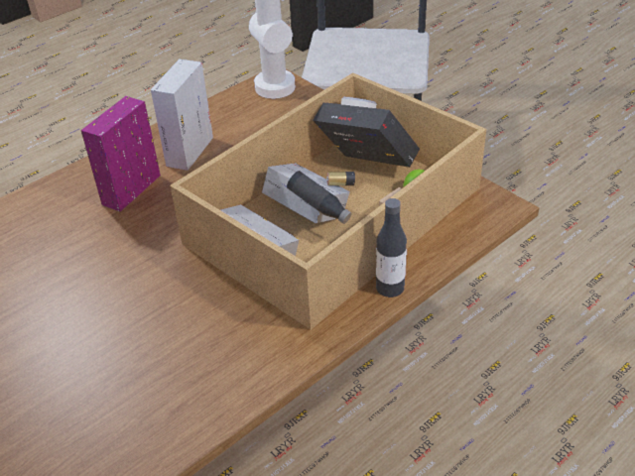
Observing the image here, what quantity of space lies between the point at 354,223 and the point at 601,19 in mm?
2757

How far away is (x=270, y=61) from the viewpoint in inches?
87.73

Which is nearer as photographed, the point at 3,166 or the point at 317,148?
the point at 317,148

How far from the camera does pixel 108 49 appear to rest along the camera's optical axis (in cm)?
400.3

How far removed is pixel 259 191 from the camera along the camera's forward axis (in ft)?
6.399

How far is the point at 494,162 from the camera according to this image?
3192 millimetres

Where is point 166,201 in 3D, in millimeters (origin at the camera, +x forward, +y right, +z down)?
(1958, -367, -88)

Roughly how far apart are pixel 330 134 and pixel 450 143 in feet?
0.956

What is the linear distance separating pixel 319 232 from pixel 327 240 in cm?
3.3

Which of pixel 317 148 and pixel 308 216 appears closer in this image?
pixel 308 216

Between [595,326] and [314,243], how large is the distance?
1167 millimetres

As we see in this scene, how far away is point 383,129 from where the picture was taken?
1.822 metres

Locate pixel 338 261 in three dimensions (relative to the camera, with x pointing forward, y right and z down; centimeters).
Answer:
(159.5, 4.2, 4.6)

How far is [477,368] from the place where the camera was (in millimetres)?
2432

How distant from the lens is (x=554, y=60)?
147.71 inches

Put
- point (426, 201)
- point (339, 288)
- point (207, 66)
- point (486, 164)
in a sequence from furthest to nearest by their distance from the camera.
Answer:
1. point (207, 66)
2. point (486, 164)
3. point (426, 201)
4. point (339, 288)

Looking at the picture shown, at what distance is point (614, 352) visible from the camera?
2.457m
